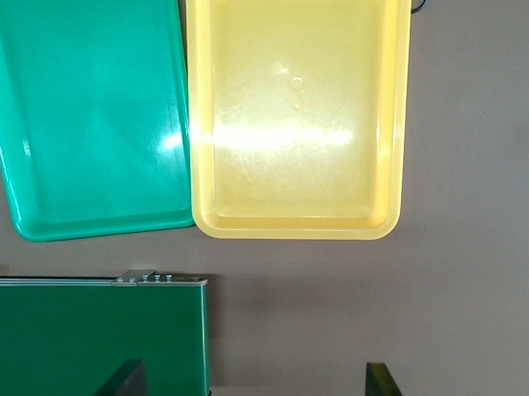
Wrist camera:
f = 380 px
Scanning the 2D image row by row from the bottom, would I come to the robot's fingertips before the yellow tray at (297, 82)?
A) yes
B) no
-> A) yes
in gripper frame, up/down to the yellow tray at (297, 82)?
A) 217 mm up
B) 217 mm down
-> A) 217 mm up
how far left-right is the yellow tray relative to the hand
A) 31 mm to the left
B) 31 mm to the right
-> B) 31 mm to the right
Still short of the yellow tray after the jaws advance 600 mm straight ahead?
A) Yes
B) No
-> B) No
